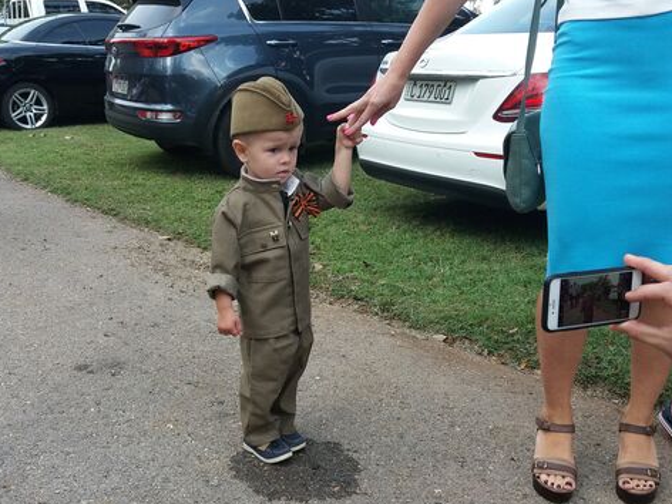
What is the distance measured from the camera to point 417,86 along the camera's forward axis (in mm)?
4943

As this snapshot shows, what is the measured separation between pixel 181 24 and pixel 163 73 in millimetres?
440

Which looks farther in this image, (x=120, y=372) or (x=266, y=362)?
(x=120, y=372)

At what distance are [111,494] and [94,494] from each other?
0.05 m

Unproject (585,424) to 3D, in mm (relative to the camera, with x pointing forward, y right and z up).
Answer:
(2886, 888, -615)

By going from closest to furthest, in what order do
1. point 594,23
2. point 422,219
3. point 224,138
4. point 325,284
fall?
point 594,23
point 325,284
point 422,219
point 224,138

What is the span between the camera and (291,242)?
7.92 feet

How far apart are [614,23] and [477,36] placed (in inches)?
115

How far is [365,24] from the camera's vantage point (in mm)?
7541

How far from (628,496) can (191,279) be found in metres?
2.80

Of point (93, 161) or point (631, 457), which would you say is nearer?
point (631, 457)

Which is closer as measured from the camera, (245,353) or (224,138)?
(245,353)

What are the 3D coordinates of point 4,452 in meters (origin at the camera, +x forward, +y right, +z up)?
(2.71, -1.12, -0.67)

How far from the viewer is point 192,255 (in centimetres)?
503

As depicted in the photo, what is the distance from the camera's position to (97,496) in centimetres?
247

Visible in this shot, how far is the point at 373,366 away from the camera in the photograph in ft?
11.1

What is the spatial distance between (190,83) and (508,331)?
13.5 ft

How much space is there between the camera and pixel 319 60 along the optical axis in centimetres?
722

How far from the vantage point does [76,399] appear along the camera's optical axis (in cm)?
310

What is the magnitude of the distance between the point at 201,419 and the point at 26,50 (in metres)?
8.91

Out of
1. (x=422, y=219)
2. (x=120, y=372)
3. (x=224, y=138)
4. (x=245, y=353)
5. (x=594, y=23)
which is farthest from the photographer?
(x=224, y=138)

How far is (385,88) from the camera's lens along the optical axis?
2409 millimetres

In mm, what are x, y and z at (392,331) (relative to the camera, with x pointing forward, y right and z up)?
(3765, 261, -367)
